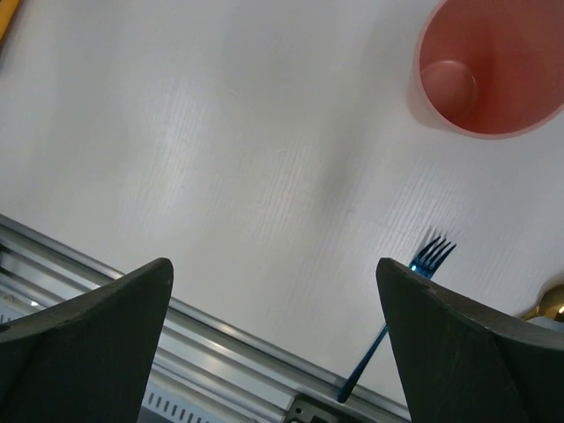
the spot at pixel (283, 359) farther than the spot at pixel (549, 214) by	8cm
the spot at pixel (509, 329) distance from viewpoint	8cm
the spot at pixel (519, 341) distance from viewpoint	6cm
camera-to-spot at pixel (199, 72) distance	34cm
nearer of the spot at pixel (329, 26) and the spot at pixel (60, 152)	the spot at pixel (329, 26)
